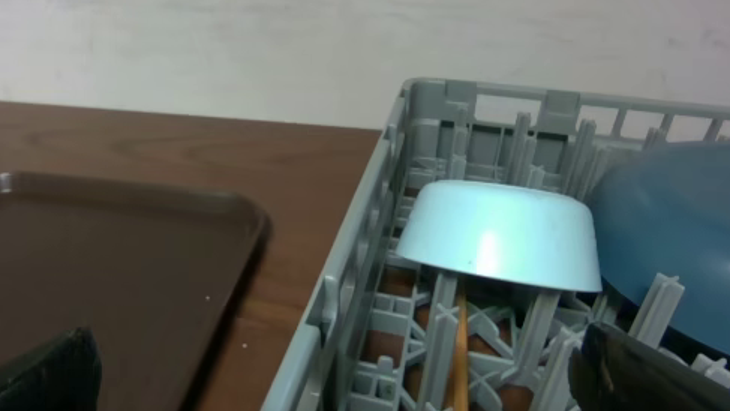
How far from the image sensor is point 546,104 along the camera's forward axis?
448 millimetres

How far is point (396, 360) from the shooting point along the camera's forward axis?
29.9 centimetres

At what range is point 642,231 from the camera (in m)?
0.292

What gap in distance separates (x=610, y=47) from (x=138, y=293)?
52.3 cm

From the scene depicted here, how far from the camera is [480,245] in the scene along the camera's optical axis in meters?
0.262

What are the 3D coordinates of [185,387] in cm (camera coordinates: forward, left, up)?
(27.2, 10.2, -10.4)

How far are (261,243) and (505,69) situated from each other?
0.342m

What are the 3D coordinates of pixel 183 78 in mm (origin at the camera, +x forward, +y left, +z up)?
(594, 230, 160)

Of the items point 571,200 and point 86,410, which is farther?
point 571,200

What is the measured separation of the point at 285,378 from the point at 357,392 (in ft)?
0.376

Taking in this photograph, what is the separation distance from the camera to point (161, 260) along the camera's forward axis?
37.1 cm

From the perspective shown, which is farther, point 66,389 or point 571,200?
point 571,200

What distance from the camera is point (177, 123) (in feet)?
1.940

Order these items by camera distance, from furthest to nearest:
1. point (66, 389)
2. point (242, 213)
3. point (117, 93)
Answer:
1. point (117, 93)
2. point (242, 213)
3. point (66, 389)

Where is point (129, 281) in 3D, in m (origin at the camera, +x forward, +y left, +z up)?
(0.349, 0.175, -0.056)

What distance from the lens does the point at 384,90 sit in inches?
22.84

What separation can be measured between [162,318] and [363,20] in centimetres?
38.4

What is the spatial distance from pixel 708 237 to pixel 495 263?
0.115m

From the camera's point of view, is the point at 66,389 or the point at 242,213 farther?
the point at 242,213

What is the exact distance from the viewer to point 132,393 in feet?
0.894

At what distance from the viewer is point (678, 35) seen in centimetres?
52.3

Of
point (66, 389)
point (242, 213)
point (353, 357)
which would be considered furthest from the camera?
point (242, 213)

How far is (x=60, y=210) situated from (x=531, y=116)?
43.4 centimetres
